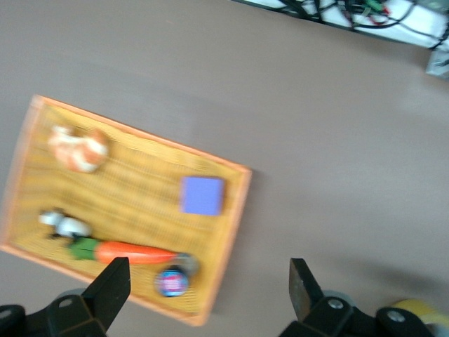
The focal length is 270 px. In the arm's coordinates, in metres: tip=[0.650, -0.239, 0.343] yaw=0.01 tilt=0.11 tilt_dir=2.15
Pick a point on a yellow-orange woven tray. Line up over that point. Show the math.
Yellow-orange woven tray: at (235, 210)
Going straight down, the gripper lands at: (231, 209)
Error right in the picture ≈ 0.007 m
Error up in the picture ≈ -0.002 m
Picture right, in the arm's axes = (cos(yaw), sin(yaw)) = (cos(0.01), sin(0.01)) = (1.000, 0.010)
Picture up, in the arm's axes = (-sin(yaw), cos(yaw)) = (-0.010, 1.000)
Move = error right · picture right + error up · picture up = 0.007 · (1.000, 0.010) + (-0.002) · (-0.010, 1.000) = (0.007, -0.002) m
Goal = tip + move = (0.650, -0.239) + (0.007, -0.002) = (0.657, -0.241) m
Distance to move = √(0.007² + (-0.002)²) = 0.007 m
Lined up before the move (within 0.02 m)? 0.007 < 0.02, so yes
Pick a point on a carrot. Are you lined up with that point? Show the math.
Carrot: at (133, 251)
Going straight down, the gripper lands at: (231, 209)
Error right in the picture ≈ -0.183 m
Error up in the picture ≈ -0.081 m
Picture right, in the arm's axes = (cos(yaw), sin(yaw)) = (cos(0.01), sin(0.01)) = (1.000, 0.010)
Picture up, in the arm's axes = (-sin(yaw), cos(yaw)) = (-0.010, 1.000)
Move = error right · picture right + error up · picture up = -0.183 · (1.000, 0.010) + (-0.081) · (-0.010, 1.000) = (-0.182, -0.083) m
Goal = tip + move = (0.650, -0.239) + (-0.182, -0.083) = (0.468, -0.322) m
Distance to move = √((-0.182)² + (-0.083)²) = 0.200 m
Lined up (within 0.02 m)? 0.200 ≥ 0.02, so no
